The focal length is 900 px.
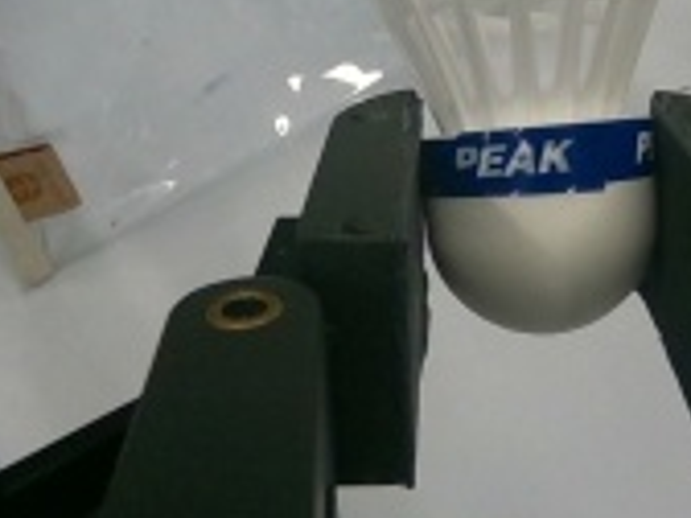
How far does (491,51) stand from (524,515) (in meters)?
0.192

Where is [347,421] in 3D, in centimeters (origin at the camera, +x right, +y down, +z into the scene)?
(0.1, 1.5, 8.4)

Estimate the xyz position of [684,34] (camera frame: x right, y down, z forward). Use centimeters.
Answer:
(12.6, -8.3, 31.3)

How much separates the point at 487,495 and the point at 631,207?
0.183 m

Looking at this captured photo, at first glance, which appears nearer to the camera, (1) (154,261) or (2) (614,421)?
(2) (614,421)

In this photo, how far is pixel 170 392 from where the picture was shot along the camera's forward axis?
0.221ft

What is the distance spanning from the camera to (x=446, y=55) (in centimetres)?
9.8

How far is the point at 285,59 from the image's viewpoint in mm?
341

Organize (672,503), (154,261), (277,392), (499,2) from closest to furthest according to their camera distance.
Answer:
(277,392)
(499,2)
(672,503)
(154,261)

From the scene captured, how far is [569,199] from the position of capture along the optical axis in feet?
0.310

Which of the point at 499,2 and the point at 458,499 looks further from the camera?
the point at 458,499

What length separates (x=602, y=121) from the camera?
95mm

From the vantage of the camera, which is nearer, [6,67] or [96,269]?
[96,269]

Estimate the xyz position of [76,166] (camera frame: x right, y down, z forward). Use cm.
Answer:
(-9.5, -3.4, 33.7)

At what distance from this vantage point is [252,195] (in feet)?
1.043

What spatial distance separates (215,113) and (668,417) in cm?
19.1

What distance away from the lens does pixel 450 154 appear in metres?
0.098

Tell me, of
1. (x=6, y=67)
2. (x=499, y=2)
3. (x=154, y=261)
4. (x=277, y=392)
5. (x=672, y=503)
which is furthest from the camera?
(x=6, y=67)

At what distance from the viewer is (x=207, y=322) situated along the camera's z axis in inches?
2.95

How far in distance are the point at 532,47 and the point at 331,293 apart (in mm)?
38

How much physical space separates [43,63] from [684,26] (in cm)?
24.8

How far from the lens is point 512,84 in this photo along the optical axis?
0.319ft

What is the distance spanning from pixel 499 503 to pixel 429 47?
19.2 cm
